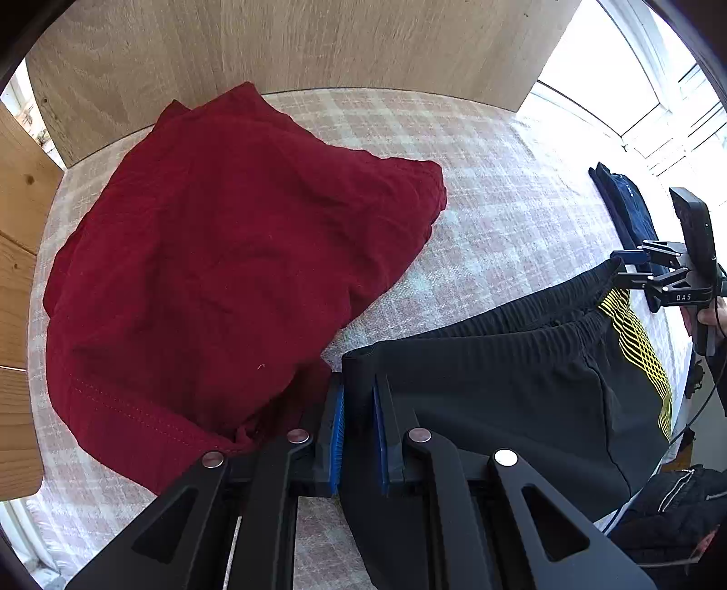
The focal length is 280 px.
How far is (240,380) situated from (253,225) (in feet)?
0.21

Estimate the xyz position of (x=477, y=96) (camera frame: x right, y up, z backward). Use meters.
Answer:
(0.126, 0.228, -0.217)

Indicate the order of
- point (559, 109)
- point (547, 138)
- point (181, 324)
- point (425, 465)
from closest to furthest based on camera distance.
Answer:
point (425, 465), point (181, 324), point (547, 138), point (559, 109)

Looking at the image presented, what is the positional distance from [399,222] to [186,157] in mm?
124

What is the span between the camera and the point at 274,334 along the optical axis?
0.10m

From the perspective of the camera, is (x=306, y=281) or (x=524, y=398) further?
(x=524, y=398)

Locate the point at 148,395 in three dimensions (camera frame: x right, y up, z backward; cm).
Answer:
(-8.3, -3.4, -8.3)

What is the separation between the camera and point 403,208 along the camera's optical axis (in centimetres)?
13.0

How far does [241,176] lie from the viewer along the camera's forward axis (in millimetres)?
118

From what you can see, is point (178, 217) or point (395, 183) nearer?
point (178, 217)

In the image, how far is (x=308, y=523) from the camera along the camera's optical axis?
0.332 feet

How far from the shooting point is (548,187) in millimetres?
211

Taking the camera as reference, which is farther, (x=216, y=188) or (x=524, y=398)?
(x=524, y=398)

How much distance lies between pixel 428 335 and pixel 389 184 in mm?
80

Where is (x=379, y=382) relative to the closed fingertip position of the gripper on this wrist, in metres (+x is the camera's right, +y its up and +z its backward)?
(0.008, 0.005, 0.022)

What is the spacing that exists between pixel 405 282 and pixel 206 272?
0.10 m

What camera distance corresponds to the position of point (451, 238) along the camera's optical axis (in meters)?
0.16

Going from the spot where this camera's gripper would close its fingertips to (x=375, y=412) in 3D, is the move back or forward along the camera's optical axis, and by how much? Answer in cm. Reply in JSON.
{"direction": "back", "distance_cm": 3.9}

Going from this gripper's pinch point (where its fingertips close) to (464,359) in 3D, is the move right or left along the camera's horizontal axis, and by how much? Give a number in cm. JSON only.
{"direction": "right", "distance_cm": 5.5}

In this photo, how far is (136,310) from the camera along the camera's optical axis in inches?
3.48

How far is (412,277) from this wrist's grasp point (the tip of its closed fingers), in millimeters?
60

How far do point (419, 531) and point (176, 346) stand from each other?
0.469ft

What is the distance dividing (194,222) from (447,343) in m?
0.14

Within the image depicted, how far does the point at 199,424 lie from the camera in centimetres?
9.0

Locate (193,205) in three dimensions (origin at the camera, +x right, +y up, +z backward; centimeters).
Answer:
(-8.0, 4.9, -11.1)

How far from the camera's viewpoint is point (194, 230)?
4.22 inches

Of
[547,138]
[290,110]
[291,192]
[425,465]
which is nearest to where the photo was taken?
[425,465]
